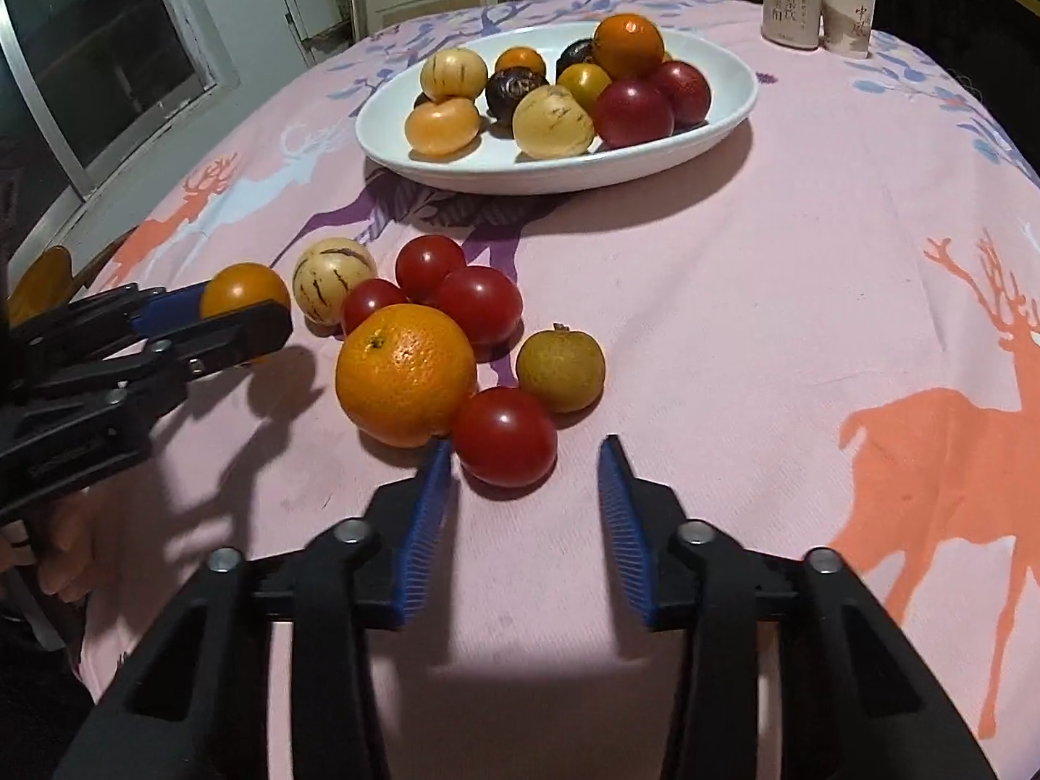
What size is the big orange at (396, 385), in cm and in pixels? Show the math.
True size ≈ 4.4 cm
Edges: (366, 432), (443, 313)
Apparent size = √((443 - 366)² + (432 - 313)²) = 142 px
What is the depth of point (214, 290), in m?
0.136
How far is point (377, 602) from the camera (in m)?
0.062
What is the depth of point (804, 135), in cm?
22.6
